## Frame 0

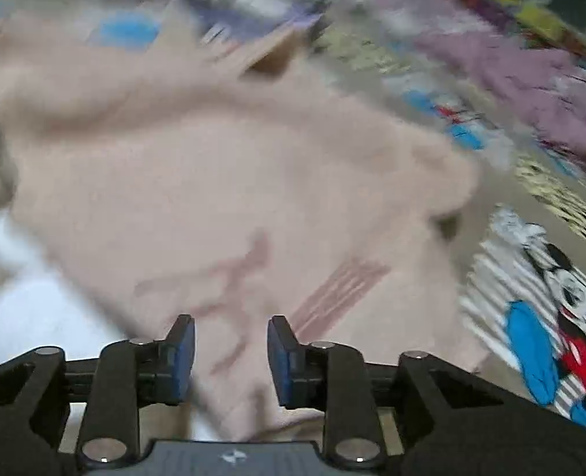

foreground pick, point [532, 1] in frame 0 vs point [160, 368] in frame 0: point [160, 368] in frame 0
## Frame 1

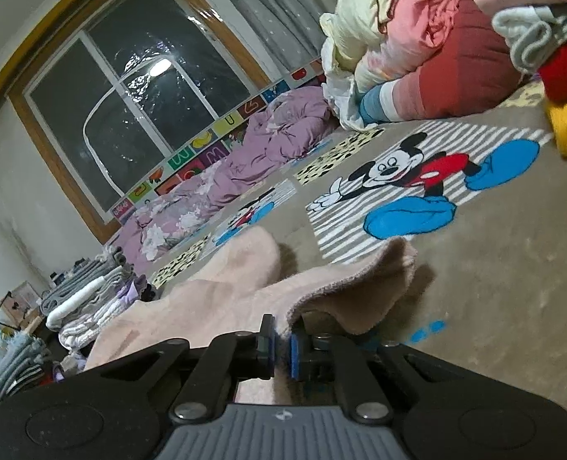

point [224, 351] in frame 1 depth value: 83 mm
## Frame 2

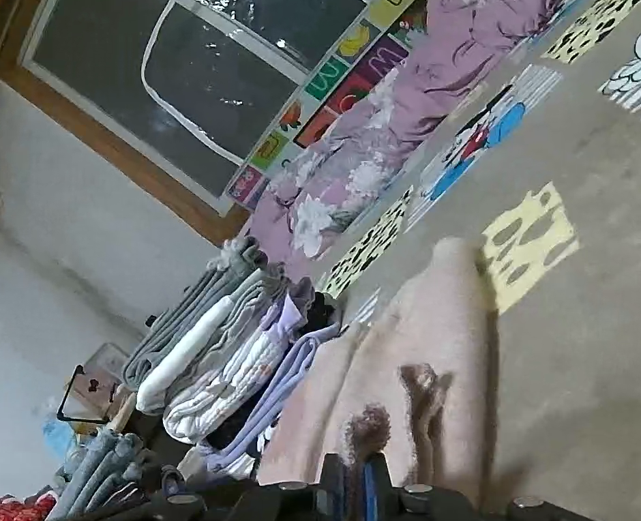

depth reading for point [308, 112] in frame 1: 1374 mm
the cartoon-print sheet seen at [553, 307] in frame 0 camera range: 432 mm
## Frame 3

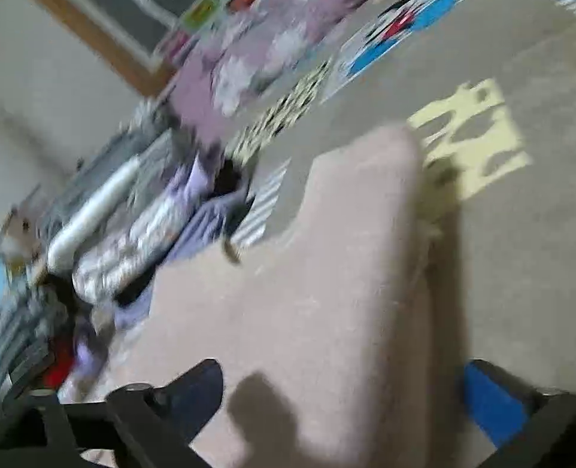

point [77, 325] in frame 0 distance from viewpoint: 205 mm
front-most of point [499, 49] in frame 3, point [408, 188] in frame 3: point [408, 188] in frame 3
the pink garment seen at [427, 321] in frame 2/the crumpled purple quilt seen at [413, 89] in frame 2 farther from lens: the crumpled purple quilt
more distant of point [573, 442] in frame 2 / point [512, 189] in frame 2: point [512, 189] in frame 2
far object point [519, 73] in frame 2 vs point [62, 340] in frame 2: point [62, 340] in frame 2
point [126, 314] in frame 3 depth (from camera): 565 mm
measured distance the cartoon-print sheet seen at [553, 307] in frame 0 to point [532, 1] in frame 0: 1527 mm
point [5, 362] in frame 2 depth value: 1890 mm
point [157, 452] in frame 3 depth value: 68 mm
